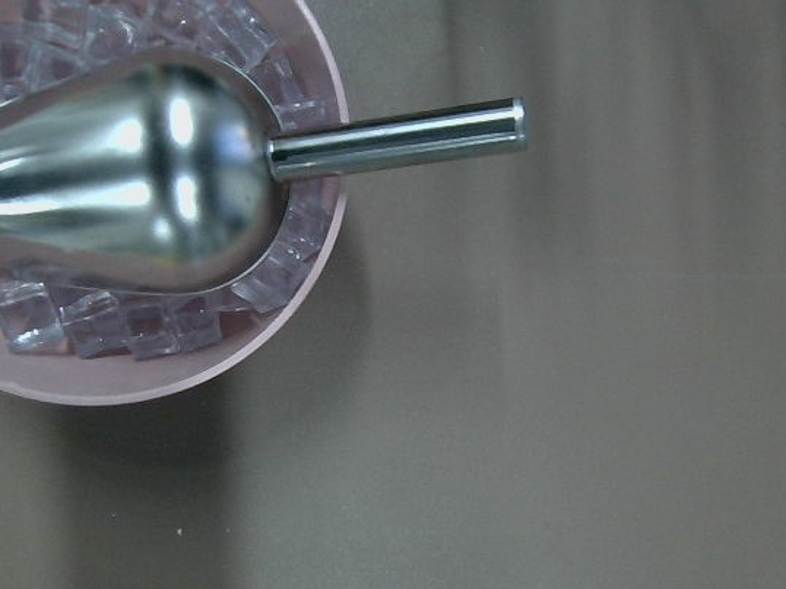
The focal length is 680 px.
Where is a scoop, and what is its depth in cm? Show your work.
Position in the image: (139, 174)
Edge pixels: (221, 285), (246, 79)
Span in the image = √((246 - 221)² + (285 - 79)²) = 208 px
Real span ≈ 8.0 cm
Distance = focal length · real span / span in the image = 680 · 8.0 / 208 = 26.2 cm
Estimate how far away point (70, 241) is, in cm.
25.8
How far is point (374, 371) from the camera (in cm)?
36.3
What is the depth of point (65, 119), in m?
0.250
